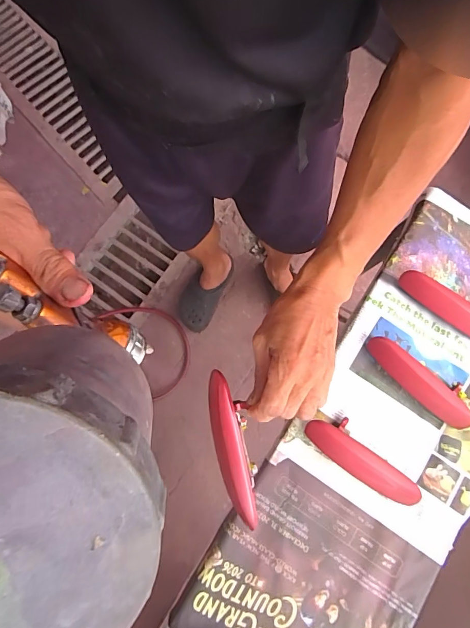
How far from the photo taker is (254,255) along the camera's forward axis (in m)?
1.370

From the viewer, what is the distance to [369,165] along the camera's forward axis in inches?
12.96

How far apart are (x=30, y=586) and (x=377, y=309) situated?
531 millimetres

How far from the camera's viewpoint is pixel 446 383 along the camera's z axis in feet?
1.779

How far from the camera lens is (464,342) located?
21.91 inches

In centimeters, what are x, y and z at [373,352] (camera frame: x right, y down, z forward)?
(19.7, 5.3, 55.1)

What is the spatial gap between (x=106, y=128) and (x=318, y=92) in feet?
0.982

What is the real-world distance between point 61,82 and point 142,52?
5.404 feet

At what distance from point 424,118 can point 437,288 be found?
0.331 meters

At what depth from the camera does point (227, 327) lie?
1.283 meters

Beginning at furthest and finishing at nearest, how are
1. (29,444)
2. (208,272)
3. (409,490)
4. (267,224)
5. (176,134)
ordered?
(208,272)
(267,224)
(409,490)
(176,134)
(29,444)

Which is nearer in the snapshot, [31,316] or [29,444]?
[29,444]

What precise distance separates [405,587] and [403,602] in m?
0.017

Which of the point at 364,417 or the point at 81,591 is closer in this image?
the point at 81,591

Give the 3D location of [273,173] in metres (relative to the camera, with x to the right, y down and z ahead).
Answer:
(0.055, -0.198, 0.539)

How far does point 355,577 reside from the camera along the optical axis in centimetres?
51.9

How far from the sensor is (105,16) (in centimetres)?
24.7

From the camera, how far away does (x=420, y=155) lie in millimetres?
306

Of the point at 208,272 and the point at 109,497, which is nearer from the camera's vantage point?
the point at 109,497

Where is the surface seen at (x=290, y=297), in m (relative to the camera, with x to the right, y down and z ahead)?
(0.055, -0.017, 0.386)

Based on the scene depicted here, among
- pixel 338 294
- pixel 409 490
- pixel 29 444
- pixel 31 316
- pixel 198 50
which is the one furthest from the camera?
pixel 409 490

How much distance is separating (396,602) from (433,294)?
40.1 cm

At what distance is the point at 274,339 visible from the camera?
0.371 meters
